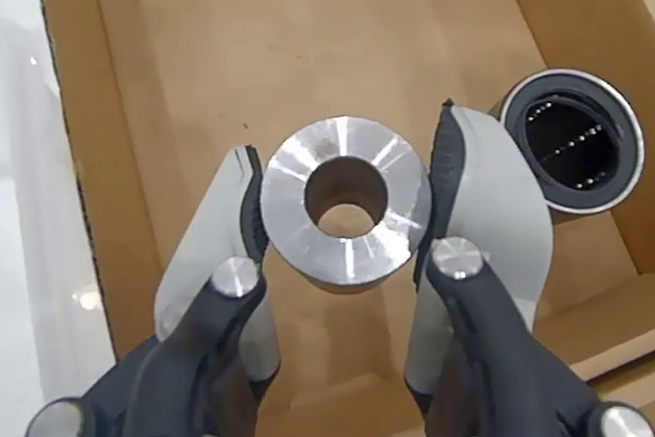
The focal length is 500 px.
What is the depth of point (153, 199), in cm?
21.4
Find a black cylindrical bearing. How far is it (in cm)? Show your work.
Pixel: (577, 132)
Endpoints: (540, 72), (617, 203)
Size in the image = √((617 − 540)² + (203 − 72)²) = 152 px
Actual size ≈ 5.1 cm
Distance from the camera = focal length × actual size ÷ size in the image = 500 × 5.1 ÷ 152 = 16.8 cm
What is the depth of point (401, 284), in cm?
21.6
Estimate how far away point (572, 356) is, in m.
0.158
